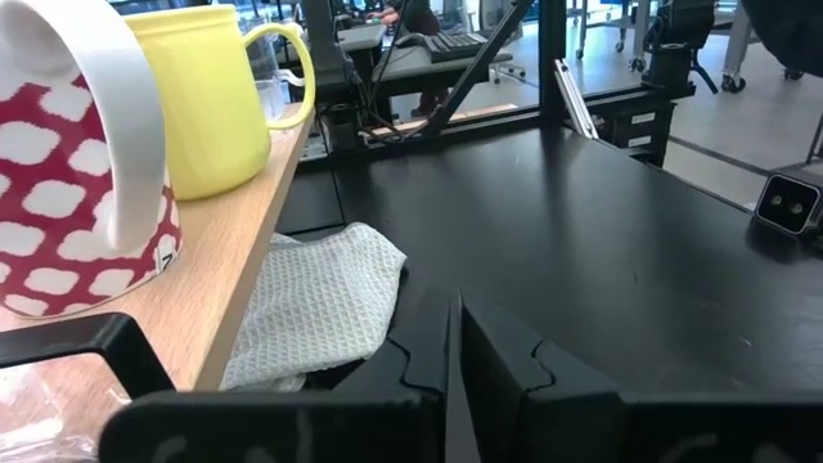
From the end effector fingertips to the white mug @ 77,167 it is 12 centimeters.
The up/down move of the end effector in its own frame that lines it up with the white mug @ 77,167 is 3 centimeters up.
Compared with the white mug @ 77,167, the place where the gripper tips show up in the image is lower.
